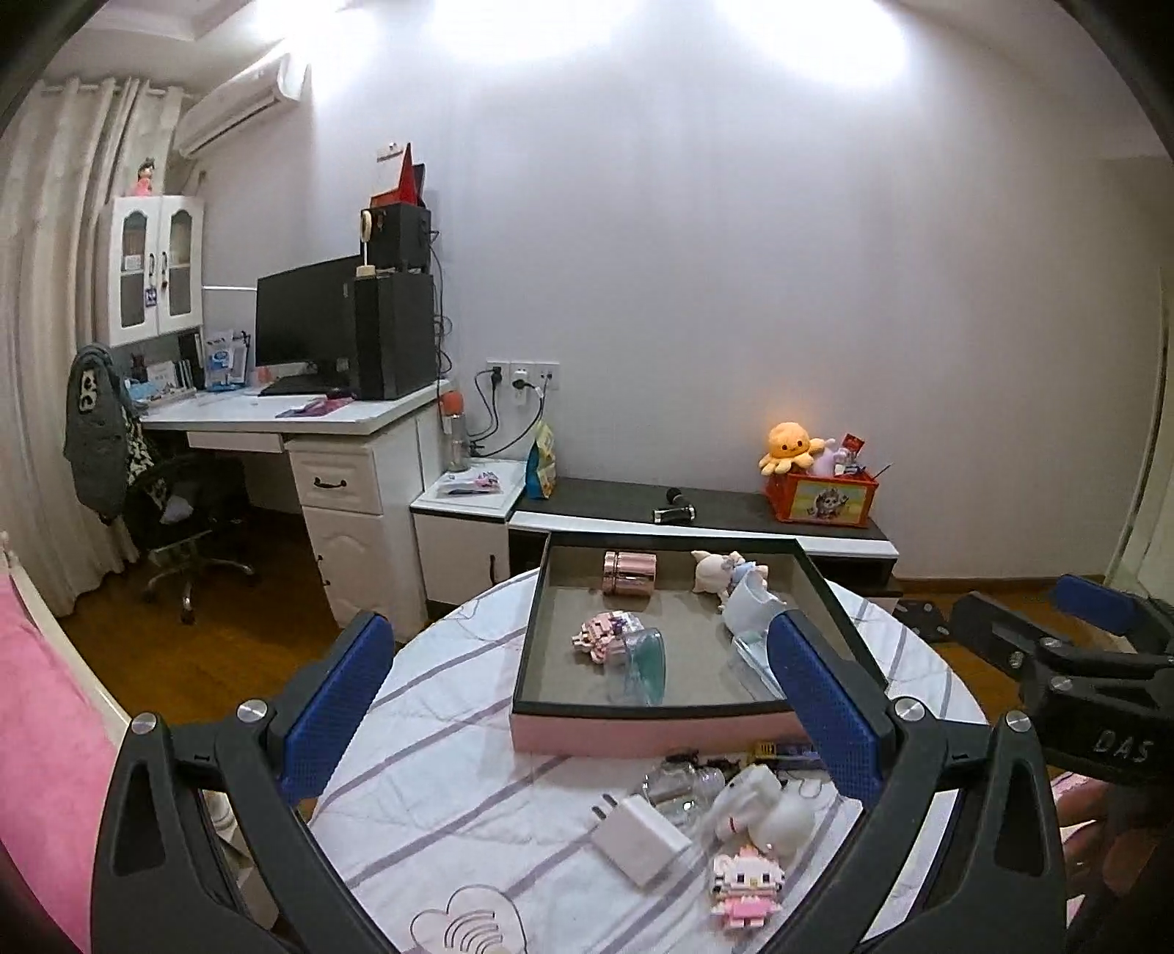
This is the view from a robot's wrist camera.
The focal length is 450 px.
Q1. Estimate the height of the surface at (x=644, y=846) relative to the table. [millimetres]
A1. ~22 mm

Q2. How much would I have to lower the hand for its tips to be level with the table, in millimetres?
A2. ~209 mm

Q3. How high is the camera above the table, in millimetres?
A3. ~293 mm

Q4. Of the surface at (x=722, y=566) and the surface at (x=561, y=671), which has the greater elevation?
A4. the surface at (x=722, y=566)

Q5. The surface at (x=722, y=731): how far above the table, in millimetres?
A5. ~30 mm

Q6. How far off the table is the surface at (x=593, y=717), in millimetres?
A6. ~46 mm

